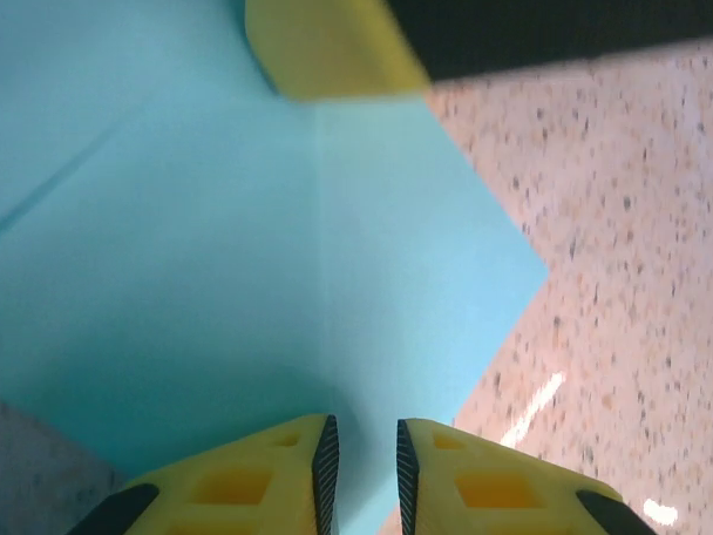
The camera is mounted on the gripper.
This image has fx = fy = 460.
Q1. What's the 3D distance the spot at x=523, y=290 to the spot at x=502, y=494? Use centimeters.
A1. 6.2 centimeters

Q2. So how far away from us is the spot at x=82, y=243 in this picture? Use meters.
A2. 0.074 meters

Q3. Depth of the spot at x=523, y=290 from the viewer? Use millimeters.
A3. 120 millimeters

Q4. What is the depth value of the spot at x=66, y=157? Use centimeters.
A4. 7.3 centimeters

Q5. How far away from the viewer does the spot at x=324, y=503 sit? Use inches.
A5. 3.3 inches

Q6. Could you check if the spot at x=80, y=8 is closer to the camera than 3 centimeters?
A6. no

